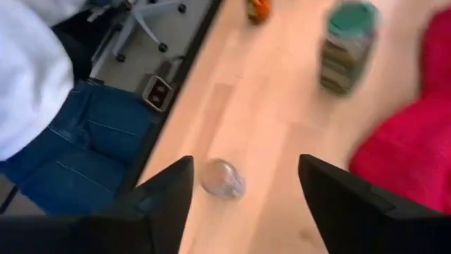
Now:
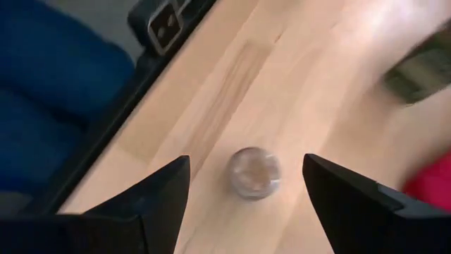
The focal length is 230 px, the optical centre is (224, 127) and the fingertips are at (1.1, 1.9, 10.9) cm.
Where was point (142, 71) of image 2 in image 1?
[151, 125]
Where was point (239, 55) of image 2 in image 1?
[213, 98]
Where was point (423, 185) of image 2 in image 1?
[359, 160]
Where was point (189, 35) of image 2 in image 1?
[179, 93]
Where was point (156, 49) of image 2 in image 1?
[156, 109]
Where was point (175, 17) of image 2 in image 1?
[164, 86]
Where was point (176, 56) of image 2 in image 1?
[172, 109]
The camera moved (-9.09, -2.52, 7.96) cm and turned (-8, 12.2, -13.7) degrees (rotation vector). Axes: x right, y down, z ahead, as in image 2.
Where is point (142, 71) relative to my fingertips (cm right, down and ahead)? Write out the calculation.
In image 1: (151, 125)
Lens distortion: small
With the camera's turn undone = (151, 125) rotated by (8, -12.2, 13.7) degrees = (98, 65)
Disparity in x = 98 − 142 = -44 px
Pixels from centre = 98 − 224 = -126 px
Depth = (focal length × move right − pixels from centre × move ahead) ÷ disparity = (230 × (-9.09) − (-126) × 7.96) ÷ (-44) = (-2090.7 − (-1002.96)) ÷ (-44) = -1087.74 ÷ (-44) = 24.7 cm
Right of the camera = (x − centre x) × depth ÷ focal length = (142 − 224) × 24.7 ÷ 230 = -8.8 cm
Down from the camera = (y − centre y) × depth ÷ focal length = (71 − 127) × 24.7 ÷ 230 = -6.0 cm
From the fingertips = (right, down, depth) − fingertips = (-8.8, -6.0, 24.7) − (1.1, 1.9, 10.9) = (-9.9, -7.9, 13.8) cm
Between the fingers? no
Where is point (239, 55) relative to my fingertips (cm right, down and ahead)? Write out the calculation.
In image 1: (213, 98)
Lens distortion: small
With the camera's turn undone = (213, 98) rotated by (8, -12.2, 13.7) degrees = (174, 55)
Disparity in x = 174 − 239 = -65 px
Pixels from centre = 174 − 224 = -50 px
Depth = (focal length × move right − pixels from centre × move ahead) ÷ disparity = (230 × (-9.09) − (-50) × 7.96) ÷ (-65) = (-2090.7 − (-398)) ÷ (-65) = -1692.7 ÷ (-65) = 26.0 cm
Right of the camera = (x − centre x) × depth ÷ focal length = (239 − 224) × 26.0 ÷ 230 = 1.7 cm
Down from the camera = (y − centre y) × depth ÷ focal length = (55 − 127) × 26.0 ÷ 230 = -8.1 cm
From the fingertips = (right, down, depth) − fingertips = (1.7, -8.1, 26.0) − (1.1, 1.9, 10.9) = (0.6, -10.0, 15.1) cm
Between the fingers? no
